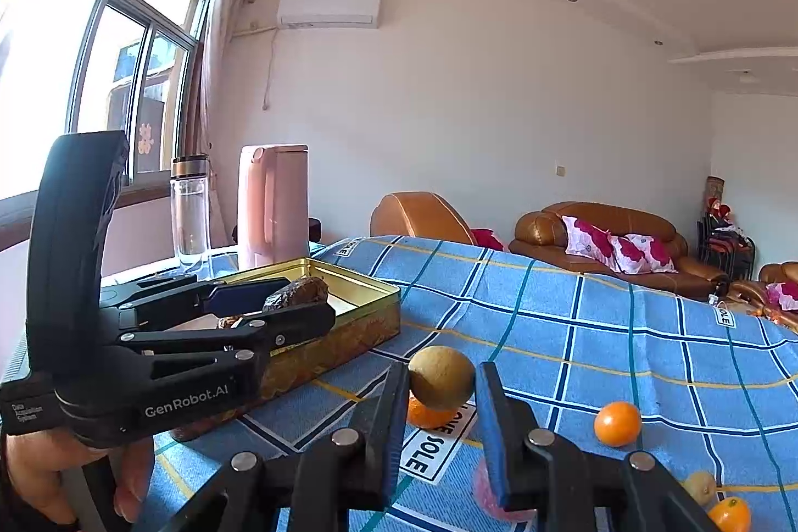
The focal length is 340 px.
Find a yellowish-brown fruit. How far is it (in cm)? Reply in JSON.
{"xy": [442, 373], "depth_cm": 12.1}
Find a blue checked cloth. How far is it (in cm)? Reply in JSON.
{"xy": [649, 337], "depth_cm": 36.0}
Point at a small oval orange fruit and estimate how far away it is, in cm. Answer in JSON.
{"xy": [430, 421], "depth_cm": 23.1}
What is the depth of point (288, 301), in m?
0.168
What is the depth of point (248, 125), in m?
2.084
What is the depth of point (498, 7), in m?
2.161
